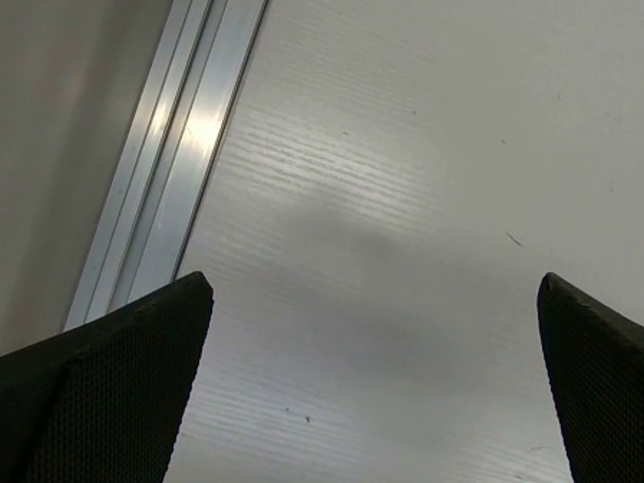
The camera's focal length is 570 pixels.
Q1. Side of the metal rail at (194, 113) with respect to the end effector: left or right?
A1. left

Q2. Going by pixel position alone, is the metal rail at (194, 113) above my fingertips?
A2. yes

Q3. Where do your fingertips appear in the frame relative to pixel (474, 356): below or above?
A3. above

